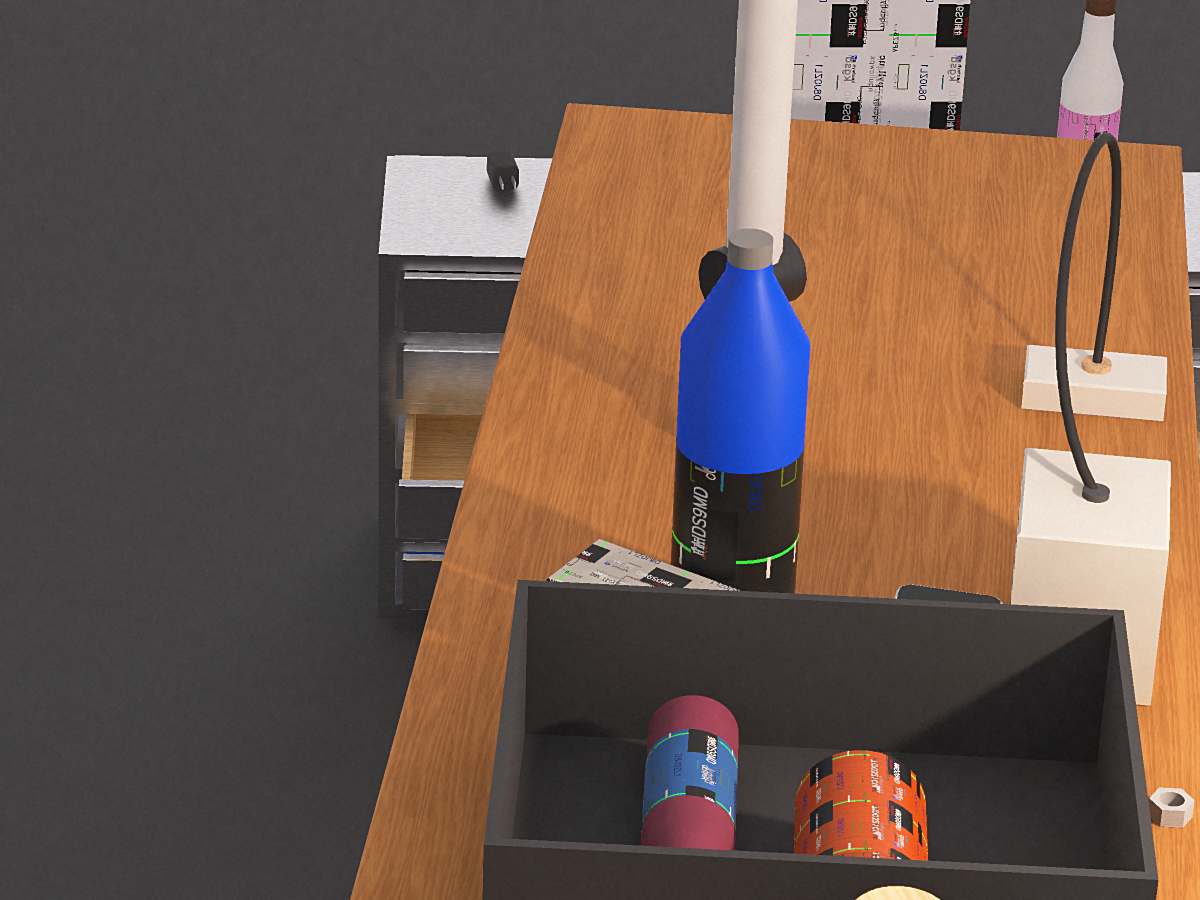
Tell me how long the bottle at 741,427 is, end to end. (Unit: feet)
around 0.8 ft

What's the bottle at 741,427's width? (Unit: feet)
around 0.3 ft

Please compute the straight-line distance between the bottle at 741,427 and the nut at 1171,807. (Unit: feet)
around 1.2 ft

